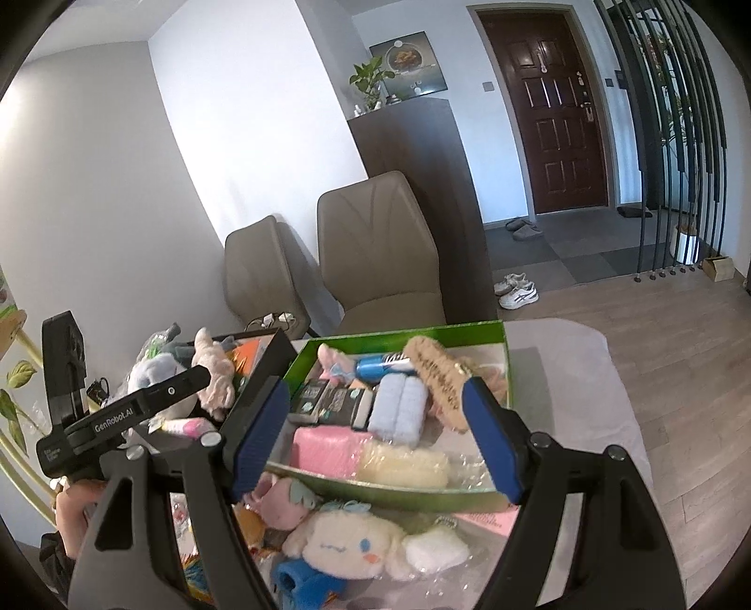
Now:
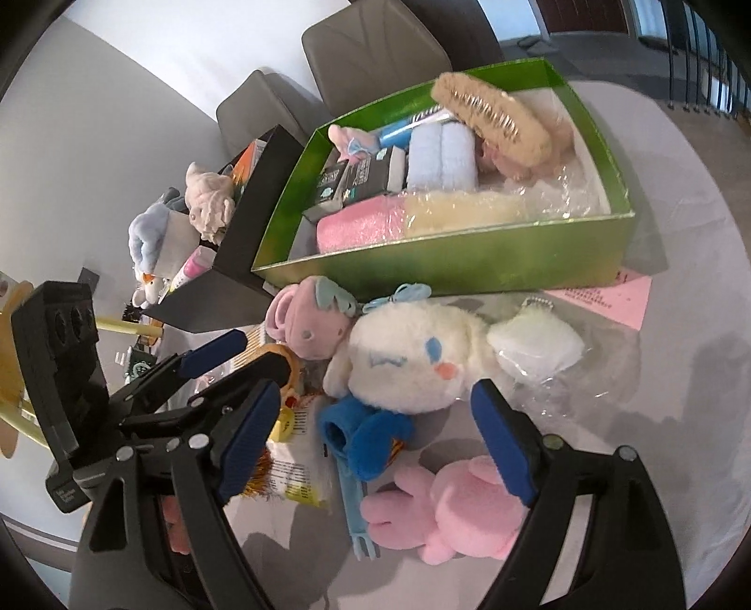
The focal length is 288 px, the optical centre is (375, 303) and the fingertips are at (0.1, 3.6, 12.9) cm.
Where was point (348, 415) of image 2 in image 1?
[299, 571]
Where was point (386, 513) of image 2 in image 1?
out of view
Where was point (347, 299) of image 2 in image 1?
[311, 498]
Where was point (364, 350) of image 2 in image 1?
[317, 536]
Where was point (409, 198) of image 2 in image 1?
[366, 444]
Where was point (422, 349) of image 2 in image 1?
[357, 544]
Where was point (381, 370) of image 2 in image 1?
[327, 551]
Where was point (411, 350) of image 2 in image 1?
[350, 544]
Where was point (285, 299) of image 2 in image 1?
[265, 481]
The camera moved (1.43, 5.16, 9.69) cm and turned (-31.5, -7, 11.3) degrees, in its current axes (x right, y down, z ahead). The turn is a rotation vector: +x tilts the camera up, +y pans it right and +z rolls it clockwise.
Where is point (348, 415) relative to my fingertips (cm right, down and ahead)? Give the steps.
Same point in image 1: (299, 571)
Lens distortion: too large to triangulate
Estimated depth ≈ 17.5 cm
Right of the camera ≈ -1.8 cm
Down from the camera ≈ 7.2 cm
Offset = (right, down, depth) − fingertips = (-1.8, 7.2, 17.5) − (0.1, 3.6, 12.9) = (-1.9, 3.6, 4.6) cm
Between the fingers? no
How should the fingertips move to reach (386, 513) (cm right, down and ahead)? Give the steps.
Same point in image 1: out of view, so can't triangulate
Estimated depth ≈ 14.4 cm
Right of the camera ≈ 0.7 cm
Down from the camera ≈ 13.0 cm
Offset = (right, down, depth) − fingertips = (0.7, 13.0, 14.4) − (0.1, 3.6, 12.9) = (0.6, 9.4, 1.5) cm
Between the fingers? no
